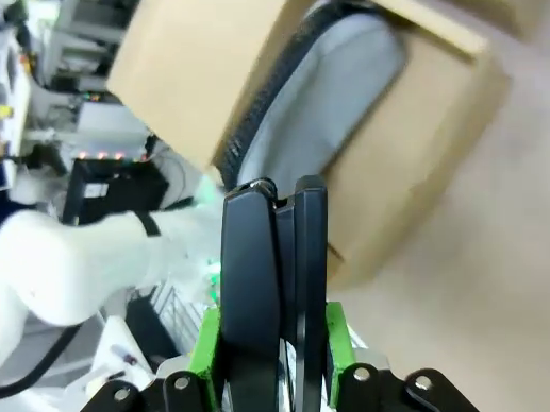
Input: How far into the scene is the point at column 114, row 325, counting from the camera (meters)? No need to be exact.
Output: 0.83 m
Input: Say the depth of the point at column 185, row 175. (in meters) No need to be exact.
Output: 1.94 m
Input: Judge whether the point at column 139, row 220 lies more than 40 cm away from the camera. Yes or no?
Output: yes
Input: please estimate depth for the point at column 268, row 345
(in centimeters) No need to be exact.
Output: 12 cm
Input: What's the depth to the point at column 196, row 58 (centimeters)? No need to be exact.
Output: 39 cm
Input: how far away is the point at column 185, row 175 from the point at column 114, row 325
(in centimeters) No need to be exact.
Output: 119 cm
